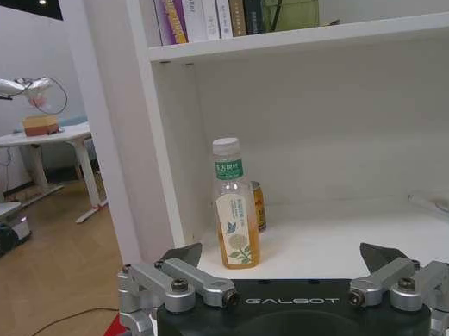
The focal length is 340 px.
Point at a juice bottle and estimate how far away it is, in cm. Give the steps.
Location: (233, 195)
Edges: (226, 138), (242, 268)
Size in pixels = sqrt((242 - 226)^2 + (268 - 138)^2) = 131 px
True size: about 20.4 cm
Depth = focal length * true size / size in pixels = 340 * 20.4 / 131 = 52.9 cm
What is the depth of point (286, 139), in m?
0.738
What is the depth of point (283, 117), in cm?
72.5
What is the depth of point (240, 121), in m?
0.732
